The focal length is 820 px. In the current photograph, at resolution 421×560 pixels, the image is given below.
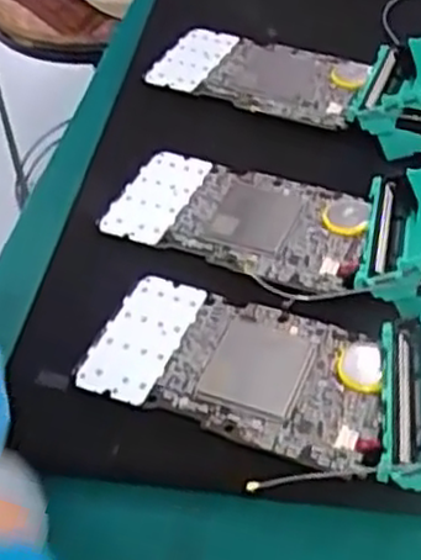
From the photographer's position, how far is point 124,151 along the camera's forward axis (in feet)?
1.495

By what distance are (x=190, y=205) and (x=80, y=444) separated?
13.2cm

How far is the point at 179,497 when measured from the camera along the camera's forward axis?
347 mm

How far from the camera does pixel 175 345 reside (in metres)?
0.373

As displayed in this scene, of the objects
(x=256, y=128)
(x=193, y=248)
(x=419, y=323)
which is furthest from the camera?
(x=256, y=128)

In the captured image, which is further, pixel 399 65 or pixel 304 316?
pixel 399 65

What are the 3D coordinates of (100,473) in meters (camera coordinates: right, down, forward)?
(-0.043, 0.077, 0.351)

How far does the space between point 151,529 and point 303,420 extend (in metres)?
0.073

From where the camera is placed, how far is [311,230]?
0.401m

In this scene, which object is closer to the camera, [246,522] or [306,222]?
[246,522]

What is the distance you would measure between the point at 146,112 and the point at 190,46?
2.49 inches

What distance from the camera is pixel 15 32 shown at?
104.0cm

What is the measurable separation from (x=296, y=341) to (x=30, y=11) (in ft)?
2.511

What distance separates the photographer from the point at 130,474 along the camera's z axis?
0.349m

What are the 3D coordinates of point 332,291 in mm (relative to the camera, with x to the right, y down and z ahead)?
(56, 5, 373)

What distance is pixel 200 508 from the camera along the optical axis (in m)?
0.344

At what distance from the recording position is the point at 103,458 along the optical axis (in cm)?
34.9

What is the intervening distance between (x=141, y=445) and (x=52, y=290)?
9.7cm

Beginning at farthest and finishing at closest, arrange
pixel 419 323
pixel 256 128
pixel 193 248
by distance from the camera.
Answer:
1. pixel 256 128
2. pixel 193 248
3. pixel 419 323

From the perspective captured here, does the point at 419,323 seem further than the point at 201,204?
No

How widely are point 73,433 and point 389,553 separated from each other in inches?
5.38

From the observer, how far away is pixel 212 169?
44.0 cm

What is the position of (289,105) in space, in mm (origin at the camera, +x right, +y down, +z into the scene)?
(45, -100, 461)
